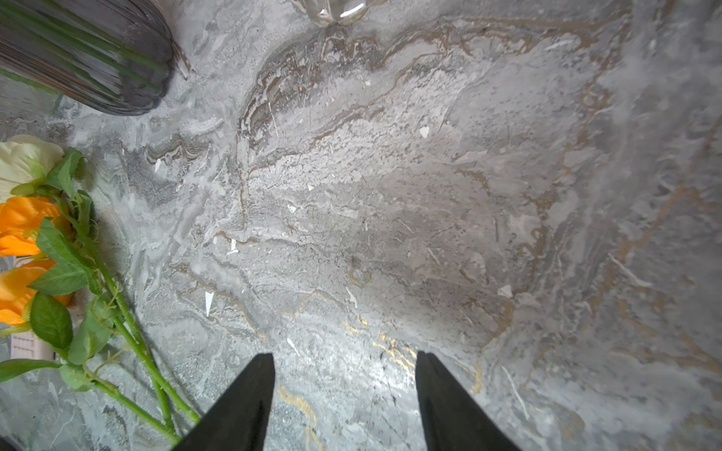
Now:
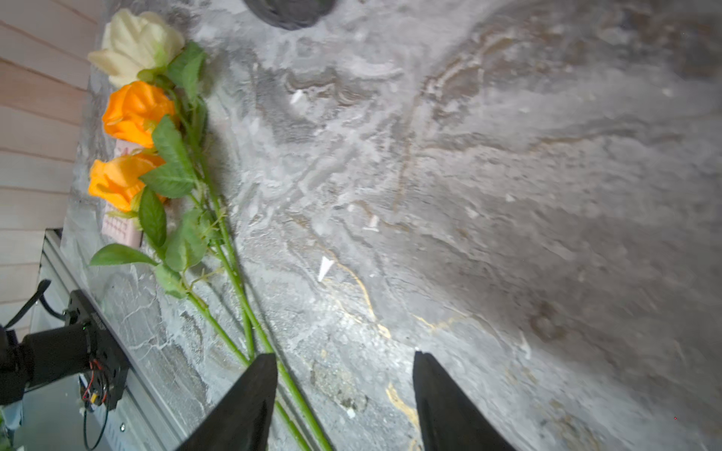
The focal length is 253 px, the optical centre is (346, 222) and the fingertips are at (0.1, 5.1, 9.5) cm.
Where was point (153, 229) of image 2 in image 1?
[53, 331]
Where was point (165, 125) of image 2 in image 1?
[44, 228]
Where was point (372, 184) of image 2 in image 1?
[224, 214]
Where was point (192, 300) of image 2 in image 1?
[100, 387]
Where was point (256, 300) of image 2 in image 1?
[163, 361]
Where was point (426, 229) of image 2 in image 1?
[268, 234]
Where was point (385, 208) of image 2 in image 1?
[238, 229]
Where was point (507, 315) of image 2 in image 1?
[334, 278]
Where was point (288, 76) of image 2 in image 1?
[148, 150]
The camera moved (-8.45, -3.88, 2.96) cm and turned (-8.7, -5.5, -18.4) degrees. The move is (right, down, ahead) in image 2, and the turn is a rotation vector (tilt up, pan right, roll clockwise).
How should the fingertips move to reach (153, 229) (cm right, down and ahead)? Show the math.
In image 1: (53, 331)
Lens distortion: small
With the camera's turn undone = (53, 331) rotated by (8.7, 5.5, 18.4) degrees = (99, 199)
Shift in x = 99 - 153 = -54 px
Pixels from centre = 99 - 346 = -247 px
Depth = (focal length * move right - pixels from centre * move ahead) / shift = (253 * (-8.45) - (-247) * 2.96) / (-54) = (-2137.85 - (-731.12)) / (-54) = -1406.73 / (-54) = 26.1 cm
Right of the camera = (x - centre x) * depth / focal length = (153 - 346) * 26.1 / 253 = -19.9 cm
Down from the camera = (y - centre y) * depth / focal length = (229 - 222) * 26.1 / 253 = 0.7 cm
Offset = (right, down, depth) - fingertips = (-19.9, 0.7, 26.1) - (0.1, 5.1, 9.5) = (-20.0, -4.4, 16.6) cm
Is that point where the fingertips would close? no
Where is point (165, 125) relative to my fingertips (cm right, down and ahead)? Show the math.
In image 1: (44, 228)
Lens distortion: small
With the camera's turn undone = (44, 228) rotated by (8.7, 5.5, 18.4) degrees = (106, 105)
Shift in x = 106 - 165 = -59 px
Pixels from centre = 106 - 346 = -240 px
Depth = (focal length * move right - pixels from centre * move ahead) / shift = (253 * (-8.45) - (-240) * 2.96) / (-59) = (-2137.85 - (-710.4)) / (-59) = -1427.45 / (-59) = 24.2 cm
Right of the camera ~ -17.3 cm
Down from the camera ~ -8.6 cm
Offset = (right, down, depth) - fingertips = (-17.3, -8.6, 24.2) - (0.1, 5.1, 9.5) = (-17.4, -13.7, 14.7) cm
Is that point where the fingertips would close? no
